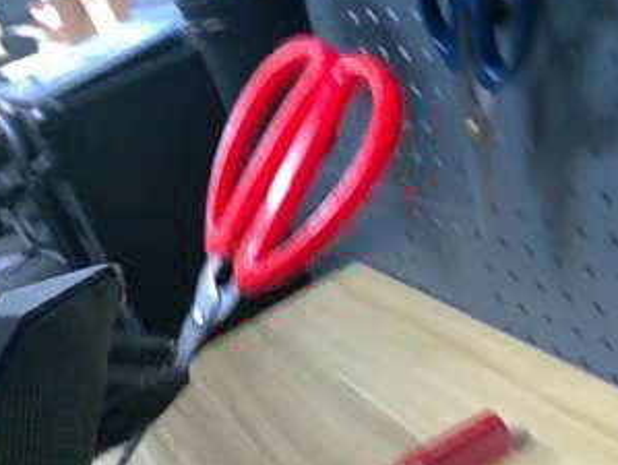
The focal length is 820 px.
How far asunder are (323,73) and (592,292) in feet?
0.750

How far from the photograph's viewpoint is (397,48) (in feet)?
1.582

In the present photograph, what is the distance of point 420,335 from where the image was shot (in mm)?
582

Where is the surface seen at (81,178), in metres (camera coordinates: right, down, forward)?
(-0.232, -0.055, 0.840)

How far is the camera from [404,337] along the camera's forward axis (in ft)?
1.927

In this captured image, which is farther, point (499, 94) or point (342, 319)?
point (342, 319)

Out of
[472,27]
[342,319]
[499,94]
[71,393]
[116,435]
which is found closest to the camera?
[71,393]

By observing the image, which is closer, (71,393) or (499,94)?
(71,393)

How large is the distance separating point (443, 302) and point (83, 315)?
533mm

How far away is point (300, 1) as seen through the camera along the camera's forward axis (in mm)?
477

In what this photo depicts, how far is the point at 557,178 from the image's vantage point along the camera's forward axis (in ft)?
1.347

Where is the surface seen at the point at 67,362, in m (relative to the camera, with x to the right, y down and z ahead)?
(-0.025, 0.014, 0.087)

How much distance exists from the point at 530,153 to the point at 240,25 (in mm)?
175

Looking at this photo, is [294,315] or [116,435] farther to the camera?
[294,315]

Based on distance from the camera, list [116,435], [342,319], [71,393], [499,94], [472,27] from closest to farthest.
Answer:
[71,393] < [116,435] < [472,27] < [499,94] < [342,319]

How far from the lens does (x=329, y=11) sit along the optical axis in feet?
1.767

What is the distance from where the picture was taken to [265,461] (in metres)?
0.519

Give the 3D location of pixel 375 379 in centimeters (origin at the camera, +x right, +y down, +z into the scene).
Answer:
(4.5, 10.0, 55.5)

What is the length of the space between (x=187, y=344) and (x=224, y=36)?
243 mm

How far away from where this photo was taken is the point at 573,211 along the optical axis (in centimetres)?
41.1

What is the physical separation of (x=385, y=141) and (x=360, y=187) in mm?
18

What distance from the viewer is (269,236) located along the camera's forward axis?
25.9 cm

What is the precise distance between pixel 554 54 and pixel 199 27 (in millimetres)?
205
